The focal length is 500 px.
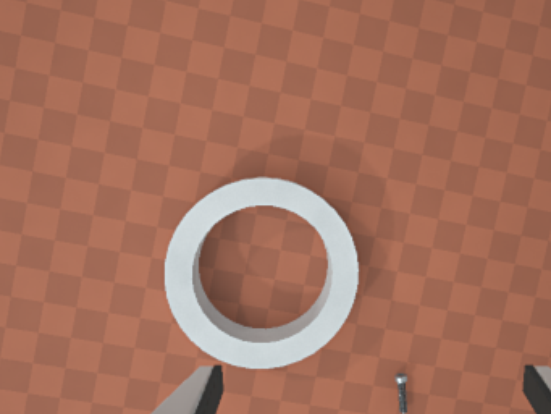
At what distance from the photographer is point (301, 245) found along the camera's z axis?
298mm

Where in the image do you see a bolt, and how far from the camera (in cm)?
[401, 390], 30.0 cm

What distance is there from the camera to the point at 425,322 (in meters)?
0.302

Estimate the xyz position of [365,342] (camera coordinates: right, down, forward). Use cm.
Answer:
(5.5, 8.2, 30.3)

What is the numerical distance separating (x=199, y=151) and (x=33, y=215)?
9.9cm

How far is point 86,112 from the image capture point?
0.953ft

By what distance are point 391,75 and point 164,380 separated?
225 mm

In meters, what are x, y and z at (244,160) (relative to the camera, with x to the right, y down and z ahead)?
(-0.017, -0.027, 0.293)

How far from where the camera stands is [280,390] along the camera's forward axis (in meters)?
0.305

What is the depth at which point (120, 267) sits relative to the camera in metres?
0.298

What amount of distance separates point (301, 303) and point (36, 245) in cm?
15.4

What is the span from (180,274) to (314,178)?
9.2cm

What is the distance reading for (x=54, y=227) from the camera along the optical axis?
296mm

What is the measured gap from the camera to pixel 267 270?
11.77 inches

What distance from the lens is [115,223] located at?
296 mm
